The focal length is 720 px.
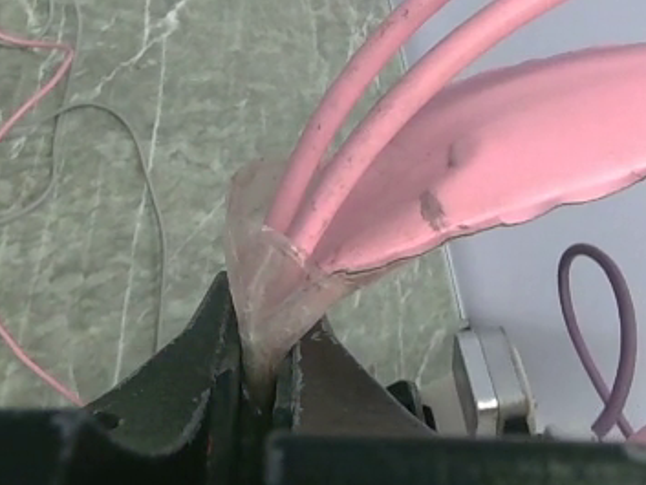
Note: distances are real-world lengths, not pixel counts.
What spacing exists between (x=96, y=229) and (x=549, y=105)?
1.598 feet

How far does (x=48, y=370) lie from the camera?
1.628 feet

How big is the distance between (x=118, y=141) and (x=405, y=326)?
40.2 cm

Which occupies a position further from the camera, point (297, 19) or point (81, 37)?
point (297, 19)

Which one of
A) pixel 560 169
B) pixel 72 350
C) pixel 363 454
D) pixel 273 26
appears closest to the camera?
pixel 363 454

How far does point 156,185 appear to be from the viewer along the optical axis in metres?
0.59

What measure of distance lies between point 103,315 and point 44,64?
19.6 cm

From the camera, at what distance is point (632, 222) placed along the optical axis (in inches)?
32.64

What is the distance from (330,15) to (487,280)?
400mm

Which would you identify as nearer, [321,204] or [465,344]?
[321,204]

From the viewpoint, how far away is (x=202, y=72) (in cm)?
65.7

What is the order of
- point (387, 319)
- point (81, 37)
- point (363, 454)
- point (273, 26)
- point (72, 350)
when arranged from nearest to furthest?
point (363, 454), point (72, 350), point (81, 37), point (273, 26), point (387, 319)

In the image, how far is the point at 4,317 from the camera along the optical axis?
47.9 cm

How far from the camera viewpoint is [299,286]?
103mm

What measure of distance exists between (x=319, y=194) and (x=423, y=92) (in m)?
0.02

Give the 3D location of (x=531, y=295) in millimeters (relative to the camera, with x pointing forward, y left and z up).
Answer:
(918, -264, -66)

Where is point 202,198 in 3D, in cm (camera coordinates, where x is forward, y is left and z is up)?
(63.0, 10.7, 3.9)

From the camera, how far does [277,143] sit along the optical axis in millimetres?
717

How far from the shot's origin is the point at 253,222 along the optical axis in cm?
10.9

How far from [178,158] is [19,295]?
0.620 ft

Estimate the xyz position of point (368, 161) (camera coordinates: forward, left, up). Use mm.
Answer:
(102, -6, 12)

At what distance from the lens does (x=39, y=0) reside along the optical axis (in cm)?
54.2

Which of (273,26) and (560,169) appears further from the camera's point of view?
(273,26)
